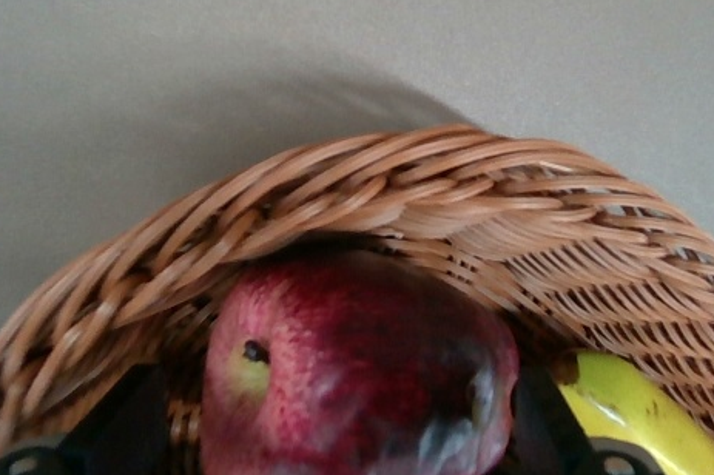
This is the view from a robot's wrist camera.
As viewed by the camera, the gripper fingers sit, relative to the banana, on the left.
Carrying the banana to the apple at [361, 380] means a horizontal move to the left in the frame.
